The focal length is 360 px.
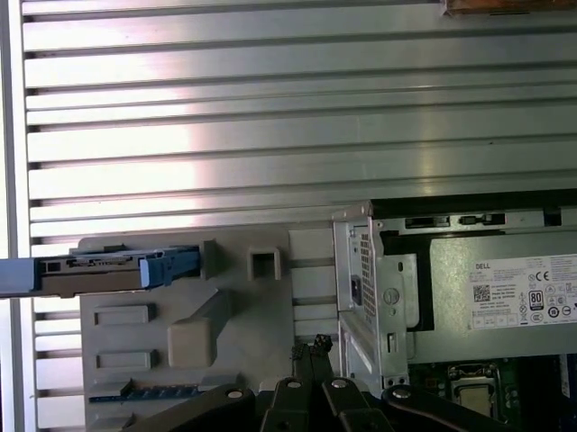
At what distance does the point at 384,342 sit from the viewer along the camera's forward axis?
20.3cm

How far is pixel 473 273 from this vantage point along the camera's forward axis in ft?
0.71

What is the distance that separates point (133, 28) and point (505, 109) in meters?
0.41

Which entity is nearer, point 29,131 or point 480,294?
point 480,294

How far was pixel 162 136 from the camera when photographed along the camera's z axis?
37.7cm

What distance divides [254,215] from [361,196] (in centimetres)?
11.4

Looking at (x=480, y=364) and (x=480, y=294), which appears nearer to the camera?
(x=480, y=294)

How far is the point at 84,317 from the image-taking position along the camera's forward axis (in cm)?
36.1

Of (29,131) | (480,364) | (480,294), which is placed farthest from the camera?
(29,131)

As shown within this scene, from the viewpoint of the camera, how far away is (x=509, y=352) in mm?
217

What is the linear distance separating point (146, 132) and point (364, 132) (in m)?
0.23

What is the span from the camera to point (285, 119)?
37.9 cm

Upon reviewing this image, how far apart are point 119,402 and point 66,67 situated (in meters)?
0.35

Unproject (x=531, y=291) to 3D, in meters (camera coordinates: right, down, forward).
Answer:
(0.150, 0.044, 0.218)

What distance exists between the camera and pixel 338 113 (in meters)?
0.38

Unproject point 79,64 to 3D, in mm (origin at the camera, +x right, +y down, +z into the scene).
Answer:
(-224, -167, 378)

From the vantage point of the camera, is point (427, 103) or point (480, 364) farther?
point (427, 103)

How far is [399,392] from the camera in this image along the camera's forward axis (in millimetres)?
107

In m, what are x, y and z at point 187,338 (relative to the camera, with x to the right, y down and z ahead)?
(-0.065, 0.076, 0.227)

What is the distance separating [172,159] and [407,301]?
28.0cm

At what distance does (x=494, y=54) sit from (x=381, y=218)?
0.30 m

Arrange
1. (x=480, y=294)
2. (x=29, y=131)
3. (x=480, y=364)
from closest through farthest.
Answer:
1. (x=480, y=294)
2. (x=480, y=364)
3. (x=29, y=131)

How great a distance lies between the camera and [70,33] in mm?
379
